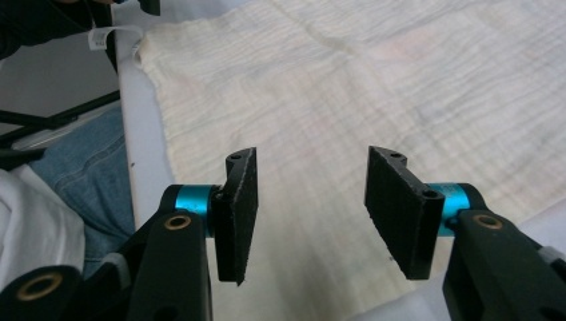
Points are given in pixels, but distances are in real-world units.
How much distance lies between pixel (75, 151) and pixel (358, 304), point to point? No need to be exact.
35 cm.

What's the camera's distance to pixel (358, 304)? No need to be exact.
12 cm.

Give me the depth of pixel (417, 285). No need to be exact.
12 cm.

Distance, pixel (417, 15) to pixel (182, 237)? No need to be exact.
25 cm.

